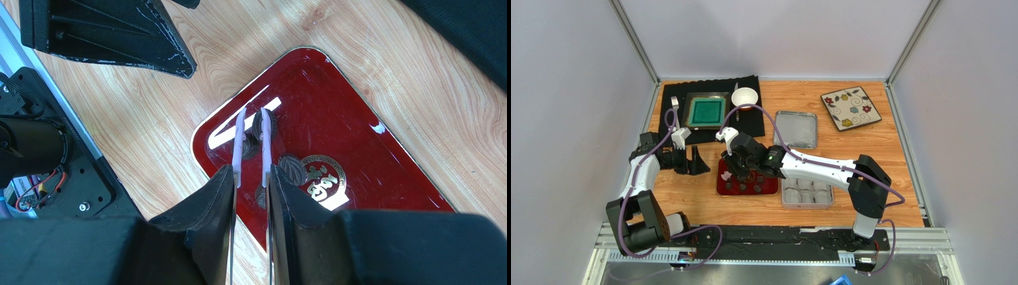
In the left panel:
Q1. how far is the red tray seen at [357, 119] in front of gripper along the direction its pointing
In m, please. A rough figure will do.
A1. 0.10 m.

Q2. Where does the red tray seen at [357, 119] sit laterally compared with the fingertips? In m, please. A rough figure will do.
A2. 0.11 m to the right.

